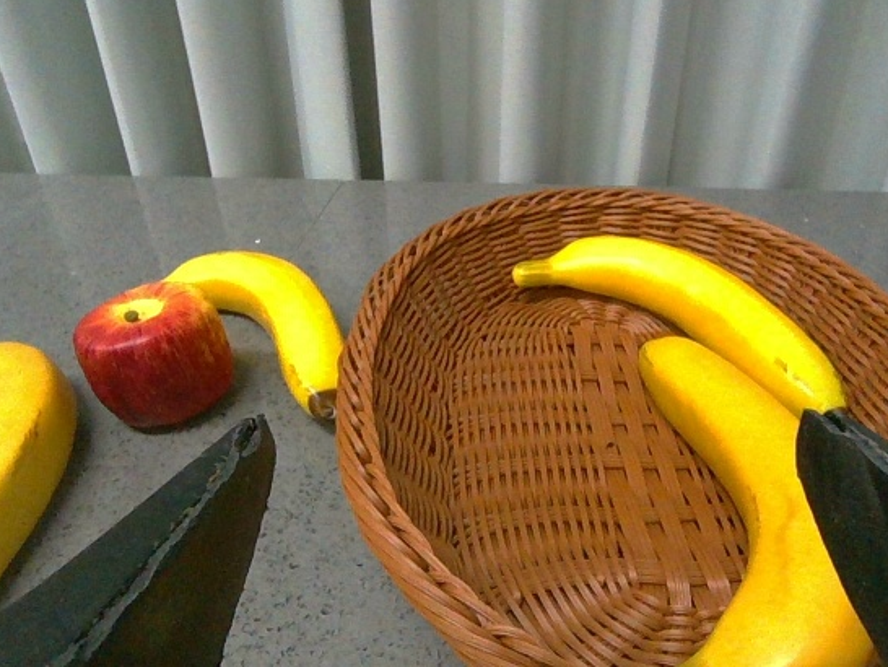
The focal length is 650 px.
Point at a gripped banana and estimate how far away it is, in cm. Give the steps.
Pixel: (669, 280)
Edge pixels: (562, 249), (837, 376)
Size in the image = √((837 − 562)² + (376 − 249)²) = 303 px
Actual size ≈ 16.4 cm
Depth = focal length × actual size / size in the image = 650 × 16.4 / 303 = 35.2 cm
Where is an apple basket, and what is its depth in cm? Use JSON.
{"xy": [532, 505], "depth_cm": 27.1}
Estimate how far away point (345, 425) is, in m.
0.237
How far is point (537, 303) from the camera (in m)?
0.405
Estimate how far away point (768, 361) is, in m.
0.307
